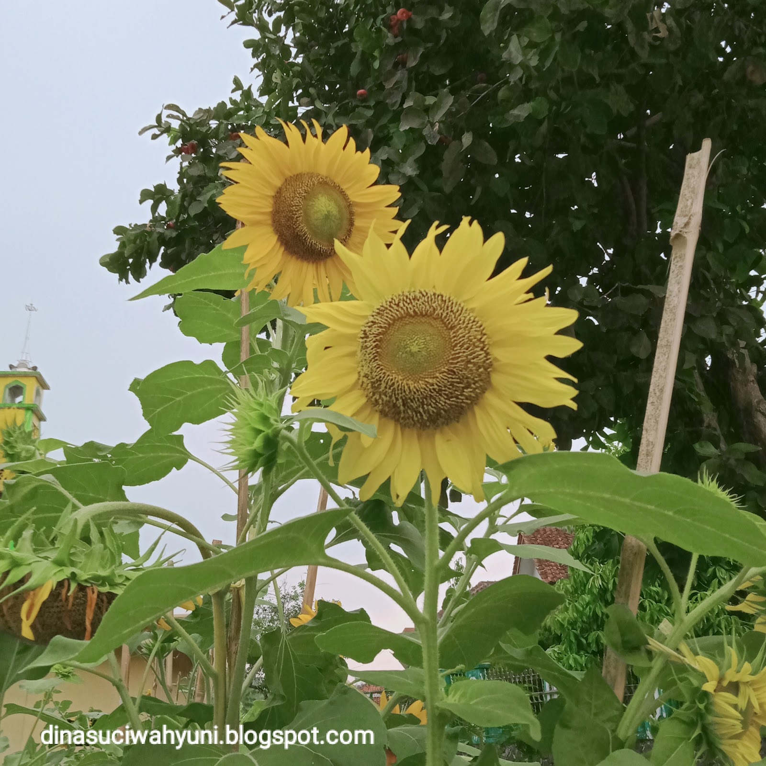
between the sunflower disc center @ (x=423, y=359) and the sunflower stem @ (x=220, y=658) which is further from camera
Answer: The sunflower stem is more distant.
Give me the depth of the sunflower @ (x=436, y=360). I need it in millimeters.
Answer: Close to 946 millimeters.
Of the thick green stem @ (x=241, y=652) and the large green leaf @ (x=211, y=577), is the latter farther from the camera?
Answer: no
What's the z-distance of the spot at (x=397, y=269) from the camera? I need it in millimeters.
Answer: Estimated at 942 millimeters.
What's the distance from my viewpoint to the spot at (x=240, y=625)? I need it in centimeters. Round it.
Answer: It's about 115 centimeters away.
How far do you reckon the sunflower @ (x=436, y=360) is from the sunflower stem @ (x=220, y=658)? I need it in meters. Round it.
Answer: They're about 0.40 meters apart.
